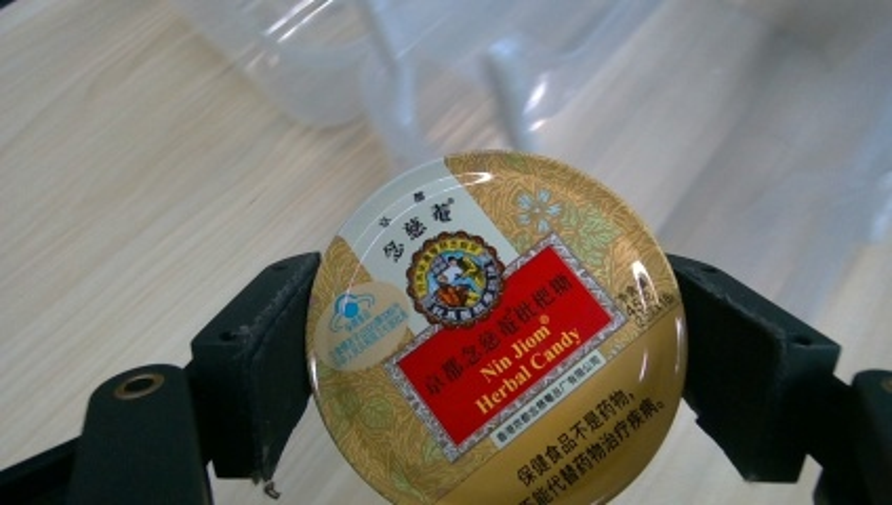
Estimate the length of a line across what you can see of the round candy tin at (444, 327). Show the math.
Actual size ≈ 6.5 cm
Endpoints: (310, 327), (682, 327)
Size in the image = 682 − 310 = 372 px
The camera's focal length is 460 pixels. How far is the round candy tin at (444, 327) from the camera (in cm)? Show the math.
Depth = focal length × actual size ÷ size in the image = 460 × 6.5 ÷ 372 = 8.0 cm
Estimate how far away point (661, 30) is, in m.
0.334
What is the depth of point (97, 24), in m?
0.325
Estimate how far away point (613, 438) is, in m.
0.076
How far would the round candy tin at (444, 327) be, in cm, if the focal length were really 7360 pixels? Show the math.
Depth = focal length × actual size ÷ size in the image = 7360 × 6.5 ÷ 372 = 128.6 cm
